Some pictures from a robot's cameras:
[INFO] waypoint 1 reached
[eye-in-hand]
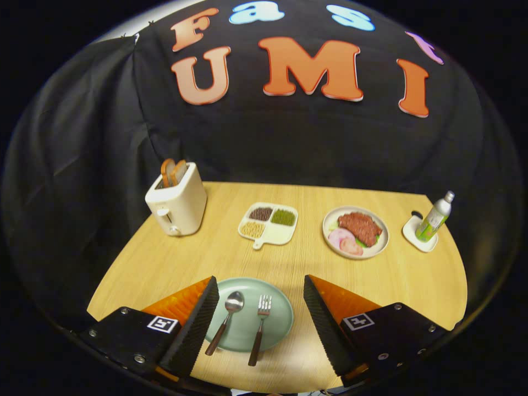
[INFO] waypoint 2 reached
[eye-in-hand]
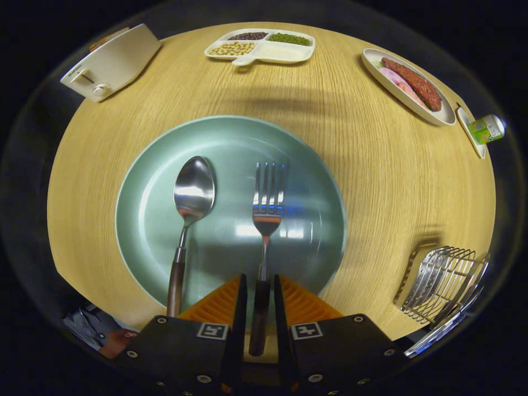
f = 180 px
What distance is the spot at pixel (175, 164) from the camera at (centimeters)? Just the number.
16.0
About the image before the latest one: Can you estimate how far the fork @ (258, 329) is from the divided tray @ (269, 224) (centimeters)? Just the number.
34.9
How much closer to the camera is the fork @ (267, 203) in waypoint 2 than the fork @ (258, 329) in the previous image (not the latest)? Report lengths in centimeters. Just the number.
11.2
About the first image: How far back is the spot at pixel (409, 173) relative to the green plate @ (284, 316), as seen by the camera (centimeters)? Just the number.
31.6
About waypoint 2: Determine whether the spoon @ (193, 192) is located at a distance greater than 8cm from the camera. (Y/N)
Y
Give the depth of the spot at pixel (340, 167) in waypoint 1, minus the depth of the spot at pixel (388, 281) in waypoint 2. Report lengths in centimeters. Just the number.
55.0
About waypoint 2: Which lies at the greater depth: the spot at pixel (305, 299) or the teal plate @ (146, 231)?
teal plate @ (146, 231)
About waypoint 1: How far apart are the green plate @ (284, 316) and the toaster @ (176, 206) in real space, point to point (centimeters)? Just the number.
41.0
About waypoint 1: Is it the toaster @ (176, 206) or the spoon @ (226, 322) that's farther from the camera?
toaster
